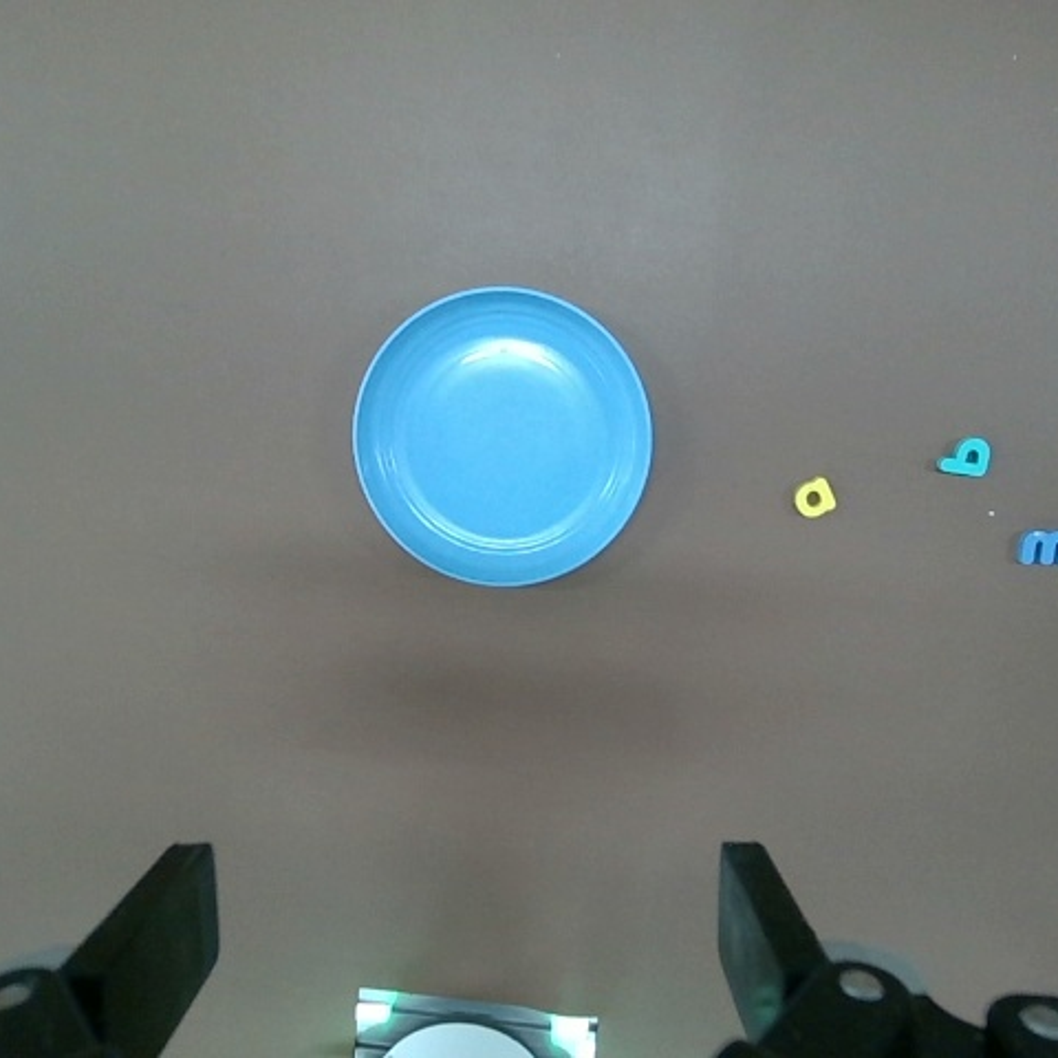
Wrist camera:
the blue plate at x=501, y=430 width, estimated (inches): 7.8
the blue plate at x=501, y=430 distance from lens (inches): 23.0
